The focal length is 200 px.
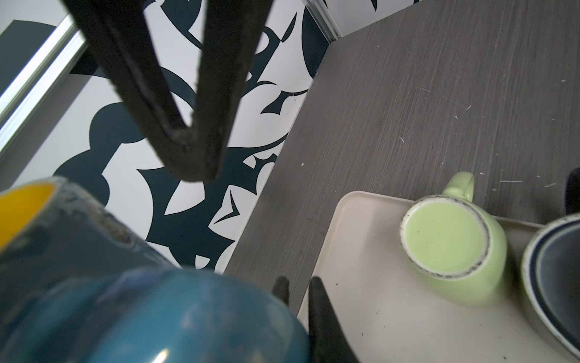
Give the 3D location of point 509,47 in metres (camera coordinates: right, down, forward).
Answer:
(0.290, -0.161, 0.277)

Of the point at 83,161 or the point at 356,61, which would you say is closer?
the point at 83,161

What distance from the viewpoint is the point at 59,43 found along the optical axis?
296 mm

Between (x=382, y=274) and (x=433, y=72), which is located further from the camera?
(x=433, y=72)

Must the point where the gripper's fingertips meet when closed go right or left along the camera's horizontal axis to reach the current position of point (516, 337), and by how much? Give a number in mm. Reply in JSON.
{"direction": "right", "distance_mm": 187}

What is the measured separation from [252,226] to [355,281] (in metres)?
0.29

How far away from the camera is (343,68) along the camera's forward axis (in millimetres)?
523

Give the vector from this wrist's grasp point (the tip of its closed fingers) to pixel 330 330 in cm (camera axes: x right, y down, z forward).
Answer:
(1.1, -0.6, -3.1)

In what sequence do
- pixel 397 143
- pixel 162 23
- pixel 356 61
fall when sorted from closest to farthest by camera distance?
pixel 397 143 → pixel 162 23 → pixel 356 61

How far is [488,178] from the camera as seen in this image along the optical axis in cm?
23.2

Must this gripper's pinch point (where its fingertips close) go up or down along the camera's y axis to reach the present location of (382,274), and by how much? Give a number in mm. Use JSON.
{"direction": "down", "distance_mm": 69}

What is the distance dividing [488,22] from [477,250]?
367mm

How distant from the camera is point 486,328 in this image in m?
0.18

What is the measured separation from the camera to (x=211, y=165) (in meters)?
0.06

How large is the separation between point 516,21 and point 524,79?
10.3cm

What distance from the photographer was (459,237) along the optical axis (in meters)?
0.14

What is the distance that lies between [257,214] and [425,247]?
0.40 m

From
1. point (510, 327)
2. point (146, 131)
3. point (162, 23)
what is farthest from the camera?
point (162, 23)

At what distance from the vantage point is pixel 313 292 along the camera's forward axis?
0.262ft

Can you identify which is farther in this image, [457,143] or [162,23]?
[162,23]

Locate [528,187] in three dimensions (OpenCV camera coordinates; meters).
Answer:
(0.236, 0.013, 0.207)

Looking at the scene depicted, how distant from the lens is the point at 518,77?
255mm

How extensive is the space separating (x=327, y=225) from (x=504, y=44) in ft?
1.16

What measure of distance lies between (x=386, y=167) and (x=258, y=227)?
305 millimetres

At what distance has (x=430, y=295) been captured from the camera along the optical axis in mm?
220

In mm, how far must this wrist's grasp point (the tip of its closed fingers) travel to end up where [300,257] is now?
278

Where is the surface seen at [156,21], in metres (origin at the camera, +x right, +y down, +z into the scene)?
(-0.274, -0.274, 0.392)
